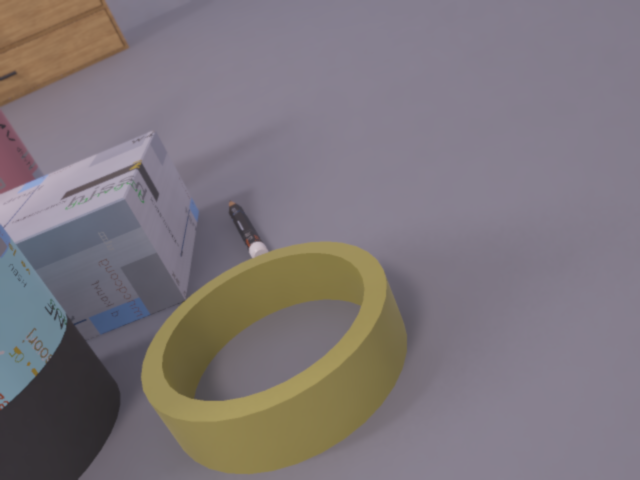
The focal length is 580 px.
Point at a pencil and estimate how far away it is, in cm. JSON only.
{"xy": [246, 230], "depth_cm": 31.0}
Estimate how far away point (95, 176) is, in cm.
31.0
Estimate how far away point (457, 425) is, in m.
0.165
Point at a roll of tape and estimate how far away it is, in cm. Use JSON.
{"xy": [297, 403], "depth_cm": 16.5}
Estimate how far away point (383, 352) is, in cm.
18.2
